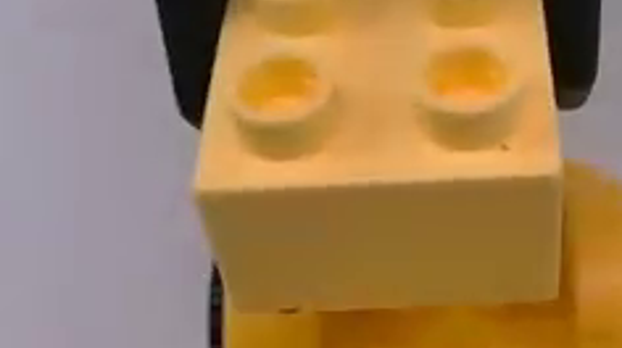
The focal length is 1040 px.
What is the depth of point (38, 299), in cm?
16.6
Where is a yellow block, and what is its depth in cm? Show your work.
Location: (380, 241)
Edge pixels: (203, 130), (556, 114)
Size in the image = √((556 − 203)² + (130 − 114)²) = 353 px
True size ≈ 3.2 cm
Distance from the camera = focal length × true size / size in the image = 1040 × 3.2 / 353 = 9.4 cm
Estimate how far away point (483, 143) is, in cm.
9.1
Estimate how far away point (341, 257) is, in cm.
9.5
